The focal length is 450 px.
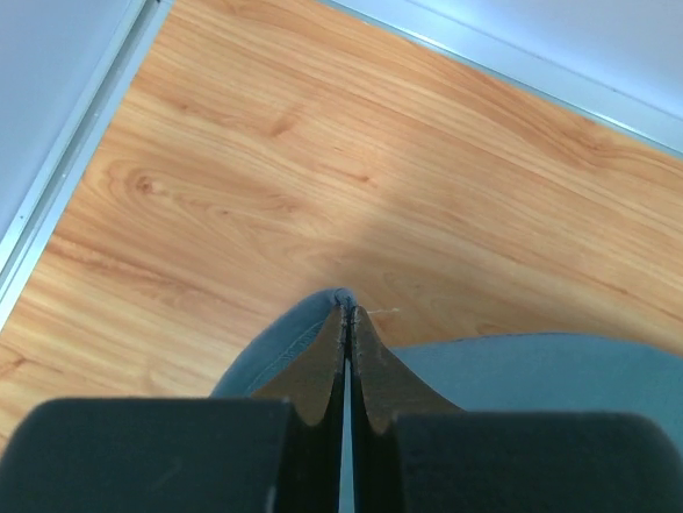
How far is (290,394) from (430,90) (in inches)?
9.73

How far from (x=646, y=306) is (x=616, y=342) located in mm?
34

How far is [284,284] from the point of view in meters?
0.266

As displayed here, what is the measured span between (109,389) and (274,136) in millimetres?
175

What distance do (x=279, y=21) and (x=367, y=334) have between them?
24.1 cm

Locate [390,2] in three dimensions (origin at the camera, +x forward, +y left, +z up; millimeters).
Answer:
(292, -32, 164)

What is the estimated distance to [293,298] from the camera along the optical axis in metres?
0.265

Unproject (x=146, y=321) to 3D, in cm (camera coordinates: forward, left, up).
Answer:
(26.3, 11.2, -3.8)

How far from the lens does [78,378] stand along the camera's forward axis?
258mm

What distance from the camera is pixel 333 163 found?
0.275 m

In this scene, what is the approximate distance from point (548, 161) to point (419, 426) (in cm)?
28.3

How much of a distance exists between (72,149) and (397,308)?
8.86 inches

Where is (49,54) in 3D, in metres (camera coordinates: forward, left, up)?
(0.280, 0.179, 0.124)

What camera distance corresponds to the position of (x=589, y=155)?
0.278 m

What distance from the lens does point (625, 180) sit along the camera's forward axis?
276 mm

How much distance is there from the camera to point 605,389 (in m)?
0.247

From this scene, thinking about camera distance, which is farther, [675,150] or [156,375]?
[675,150]

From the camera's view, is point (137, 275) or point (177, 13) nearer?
point (137, 275)

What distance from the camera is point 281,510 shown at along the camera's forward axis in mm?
34

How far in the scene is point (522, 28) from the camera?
0.917 feet
